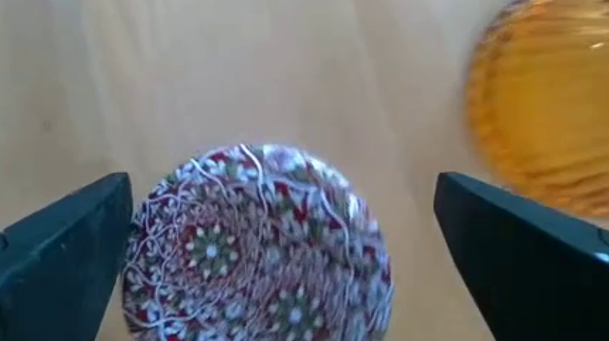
- As seen by the hand camera, should the hand move up or down to line up on the mauve patterned round holder near (259,256)?
a. down
b. up
- a
- Checking: how far is the mauve patterned round holder near (259,256) from my camera right now?
a. 25 centimeters
b. 16 centimeters
c. 10 centimeters
d. 39 centimeters
- c
